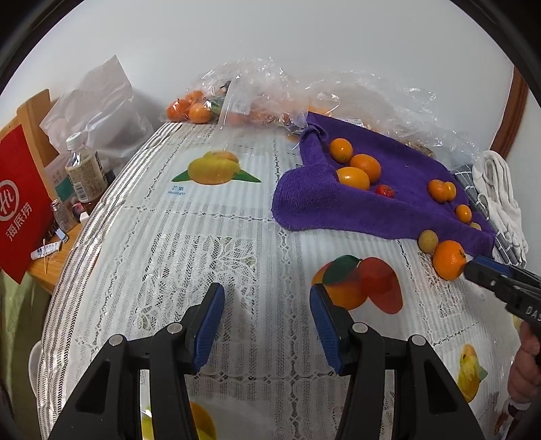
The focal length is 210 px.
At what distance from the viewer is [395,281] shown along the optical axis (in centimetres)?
15.0

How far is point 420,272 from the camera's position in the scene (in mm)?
161

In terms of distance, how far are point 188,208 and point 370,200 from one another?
0.15m

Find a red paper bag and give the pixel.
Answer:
[20, 203]

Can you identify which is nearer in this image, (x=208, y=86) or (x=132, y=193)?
(x=132, y=193)

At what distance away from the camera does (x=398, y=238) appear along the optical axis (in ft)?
0.59

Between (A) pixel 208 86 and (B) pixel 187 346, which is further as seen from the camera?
(A) pixel 208 86

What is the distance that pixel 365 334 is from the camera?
0.228 feet

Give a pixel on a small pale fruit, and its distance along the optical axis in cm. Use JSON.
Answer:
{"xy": [428, 240], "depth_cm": 16.6}

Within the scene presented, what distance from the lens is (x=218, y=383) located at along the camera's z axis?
0.09m

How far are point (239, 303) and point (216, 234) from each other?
58 millimetres

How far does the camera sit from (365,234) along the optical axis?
180 millimetres

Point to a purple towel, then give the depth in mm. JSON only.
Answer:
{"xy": [338, 210], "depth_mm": 165}

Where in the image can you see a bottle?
(83,169)

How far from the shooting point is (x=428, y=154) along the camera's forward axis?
0.34 m

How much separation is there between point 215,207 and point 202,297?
0.262ft

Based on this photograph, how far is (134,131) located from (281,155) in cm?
31.4

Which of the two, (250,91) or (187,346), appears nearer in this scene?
(187,346)

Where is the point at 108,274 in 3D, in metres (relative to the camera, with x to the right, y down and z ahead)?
(-0.114, 0.028, 0.115)

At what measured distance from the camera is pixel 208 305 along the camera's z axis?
9.1 centimetres

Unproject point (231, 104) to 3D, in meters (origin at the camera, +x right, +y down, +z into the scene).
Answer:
(-0.053, -0.192, 0.260)
